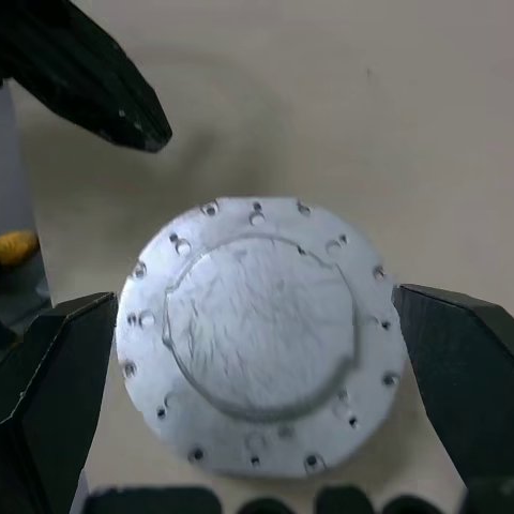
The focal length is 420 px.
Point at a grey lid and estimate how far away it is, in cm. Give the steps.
Pixel: (260, 332)
Endpoints: (260, 197), (260, 477)
Size in pixels = 477 - 197 = 280 px
Real size ≈ 8.3 cm
Distance = focal length * real size / size in pixels = 420 * 8.3 / 280 = 12.5 cm
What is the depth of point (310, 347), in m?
0.120
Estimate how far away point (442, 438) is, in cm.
8.1
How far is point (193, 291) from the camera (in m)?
0.130
